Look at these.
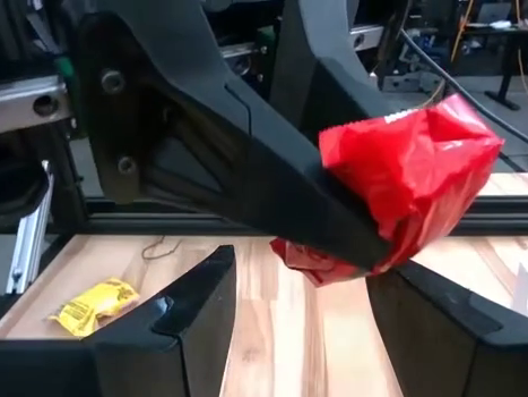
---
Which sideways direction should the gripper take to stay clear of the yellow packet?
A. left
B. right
B
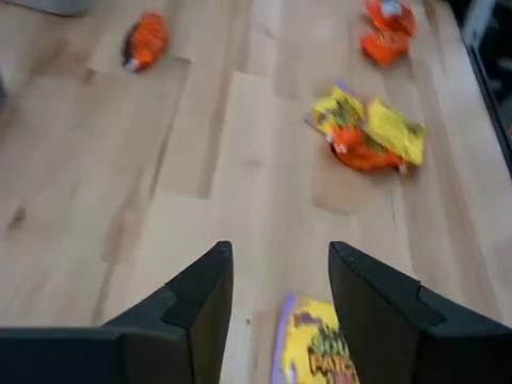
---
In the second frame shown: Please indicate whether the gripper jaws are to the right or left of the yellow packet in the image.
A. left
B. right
A
